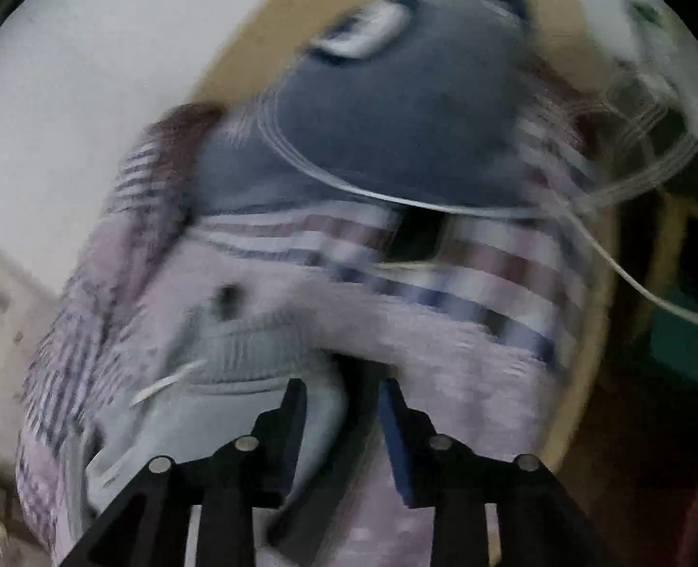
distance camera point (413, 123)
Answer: about 0.220 metres
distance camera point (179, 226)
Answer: about 0.855 metres
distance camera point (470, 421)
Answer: about 0.163 metres
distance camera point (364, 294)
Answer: about 0.279 metres
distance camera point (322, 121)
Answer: about 0.284 metres
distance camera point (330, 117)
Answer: about 0.272 metres
